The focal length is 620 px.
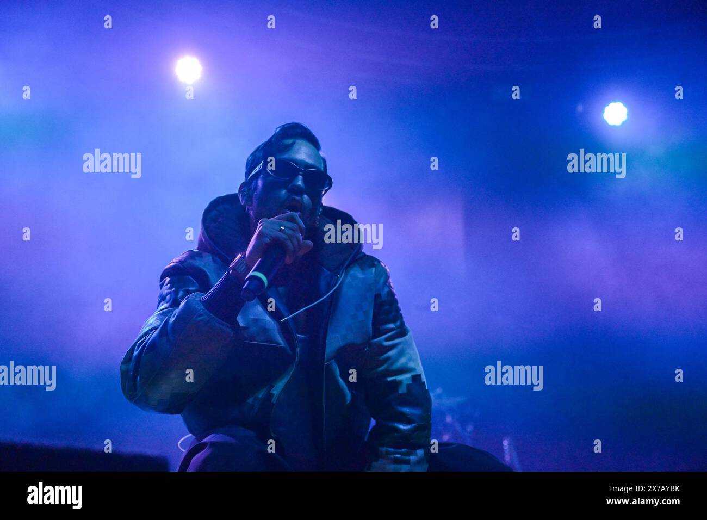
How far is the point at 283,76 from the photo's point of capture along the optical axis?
307 cm

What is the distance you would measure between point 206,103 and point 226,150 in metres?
0.25

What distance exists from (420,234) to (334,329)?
635 millimetres

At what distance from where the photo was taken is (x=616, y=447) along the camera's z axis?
121 inches

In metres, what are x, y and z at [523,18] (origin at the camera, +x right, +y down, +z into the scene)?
(0.87, -1.23, 3.15)

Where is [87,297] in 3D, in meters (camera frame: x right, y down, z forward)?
(-1.29, 0.18, 3.01)

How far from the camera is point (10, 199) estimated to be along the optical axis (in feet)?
9.98

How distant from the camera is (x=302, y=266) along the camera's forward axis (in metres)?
3.00

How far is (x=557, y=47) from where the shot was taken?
123 inches

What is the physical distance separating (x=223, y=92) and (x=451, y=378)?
1.80m

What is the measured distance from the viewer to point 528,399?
120 inches

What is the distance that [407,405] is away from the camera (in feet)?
9.79

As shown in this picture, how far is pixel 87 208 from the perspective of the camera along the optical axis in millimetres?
3029

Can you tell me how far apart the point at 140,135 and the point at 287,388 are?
143 cm

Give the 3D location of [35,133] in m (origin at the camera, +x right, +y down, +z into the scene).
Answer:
(-1.57, -0.62, 3.05)

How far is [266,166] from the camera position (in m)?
3.01

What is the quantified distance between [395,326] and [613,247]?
3.81 ft

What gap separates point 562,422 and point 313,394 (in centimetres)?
124
